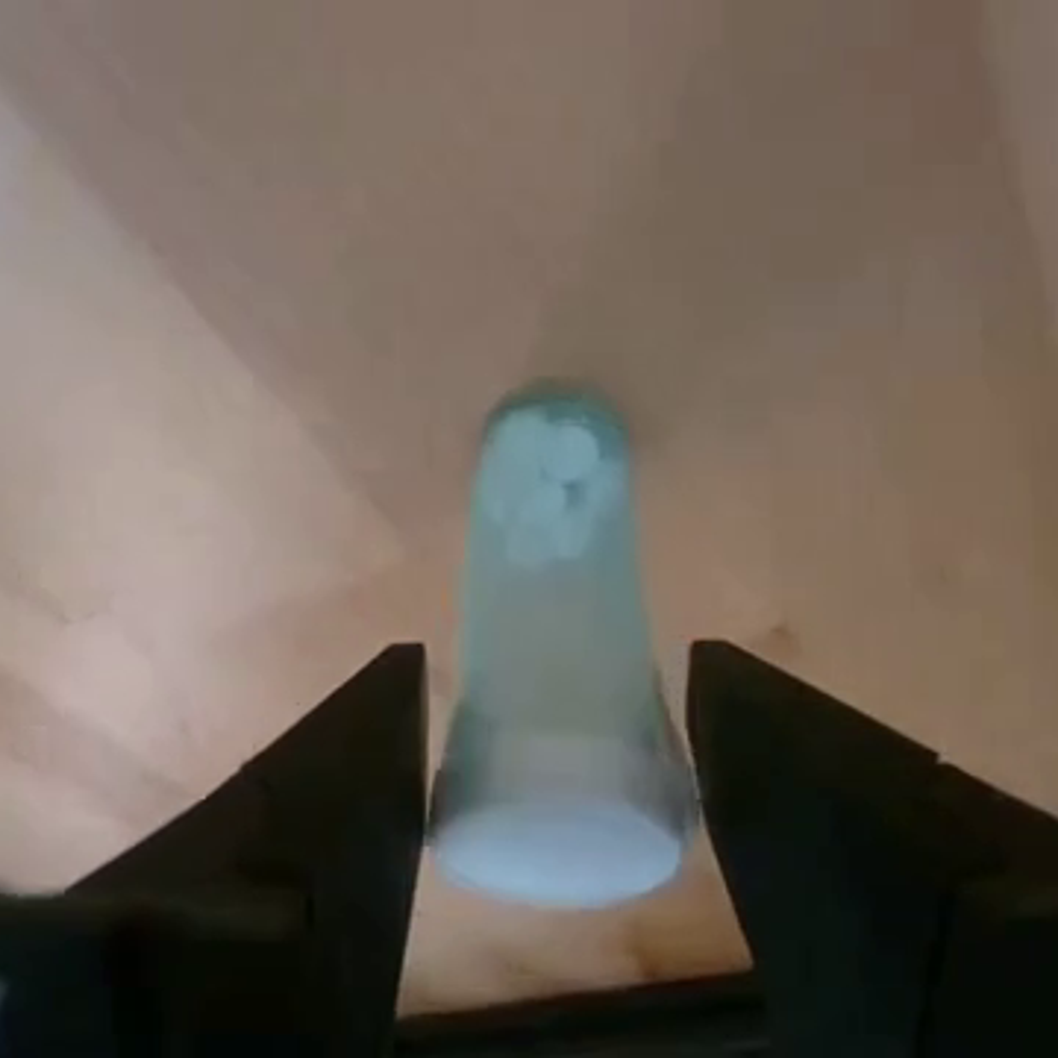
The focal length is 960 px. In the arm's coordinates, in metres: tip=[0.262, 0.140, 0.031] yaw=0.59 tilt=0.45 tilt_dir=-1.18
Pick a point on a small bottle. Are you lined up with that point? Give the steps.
Small bottle: at (562, 812)
Where the gripper would land: (579, 691)
Offset right in the picture ≈ -0.001 m
Offset up in the picture ≈ 0.006 m, after correcting for the viewing angle (in raw pixels, the point is below the landing spot)
Picture right, in the arm's axes = (cos(yaw), sin(yaw)) = (cos(0.59), sin(0.59)) = (0.831, 0.556)
Picture up, in the arm's axes = (-sin(yaw), cos(yaw)) = (-0.556, 0.831)
Move = offset right · picture right + offset up · picture up = -0.001 · (0.831, 0.556) + 0.006 · (-0.556, 0.831) = (-0.004, 0.004) m
Goal = tip + move = (0.262, 0.140) + (-0.004, 0.004) = (0.258, 0.144) m
Length of the move = √((-0.004)² + 0.004²) = 0.006 m
Lined up (within 0.02 m)? 0.006 < 0.02, so yes
